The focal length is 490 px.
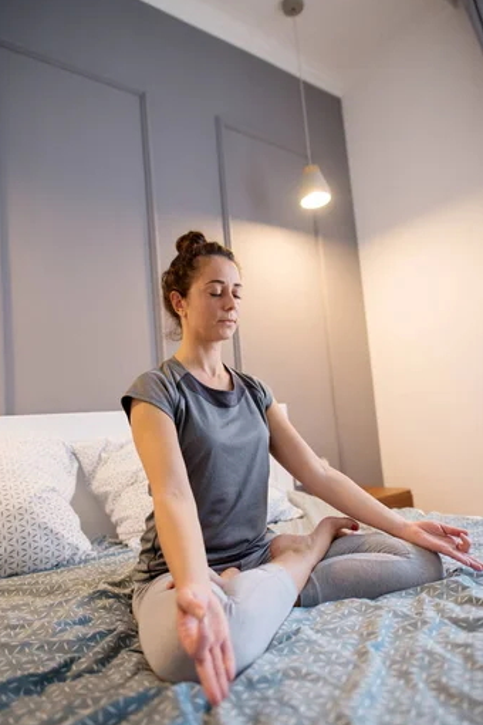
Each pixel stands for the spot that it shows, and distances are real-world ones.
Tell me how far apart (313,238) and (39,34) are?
1815 millimetres

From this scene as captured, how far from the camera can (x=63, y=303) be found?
213 cm

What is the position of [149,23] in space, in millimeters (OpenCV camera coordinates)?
(-485, -1784, 2682)

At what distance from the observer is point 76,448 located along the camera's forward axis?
6.10ft

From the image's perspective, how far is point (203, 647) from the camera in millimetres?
636

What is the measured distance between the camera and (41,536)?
137cm

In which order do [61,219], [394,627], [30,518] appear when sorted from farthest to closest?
[61,219], [30,518], [394,627]

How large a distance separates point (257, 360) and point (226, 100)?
154 centimetres

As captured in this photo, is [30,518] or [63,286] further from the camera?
[63,286]

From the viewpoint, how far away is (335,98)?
3.63 m

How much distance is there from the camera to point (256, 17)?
298 cm

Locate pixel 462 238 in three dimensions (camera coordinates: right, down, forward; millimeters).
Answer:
(1268, -710, 2887)

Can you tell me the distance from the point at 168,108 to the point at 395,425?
7.58 ft

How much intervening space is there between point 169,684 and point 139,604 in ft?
0.78

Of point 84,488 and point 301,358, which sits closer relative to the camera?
point 84,488

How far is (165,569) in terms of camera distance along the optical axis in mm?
964

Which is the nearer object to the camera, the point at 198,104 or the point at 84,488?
the point at 84,488

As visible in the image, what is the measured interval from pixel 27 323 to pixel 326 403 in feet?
5.95

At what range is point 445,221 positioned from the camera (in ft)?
9.78

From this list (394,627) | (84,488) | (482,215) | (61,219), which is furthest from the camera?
(482,215)

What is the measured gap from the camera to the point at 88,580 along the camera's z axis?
3.98 ft

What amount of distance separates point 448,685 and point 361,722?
0.46ft

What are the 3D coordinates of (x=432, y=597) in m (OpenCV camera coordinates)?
(0.37, 0.46, 0.94)
